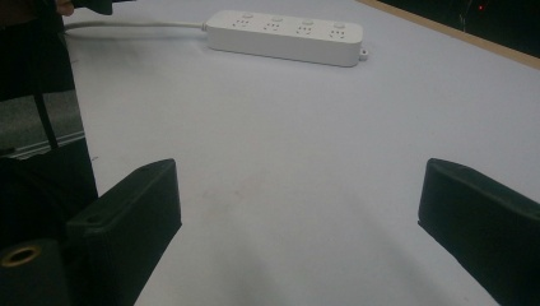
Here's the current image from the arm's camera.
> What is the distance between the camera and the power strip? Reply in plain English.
The power strip sits 328 millimetres from the camera.
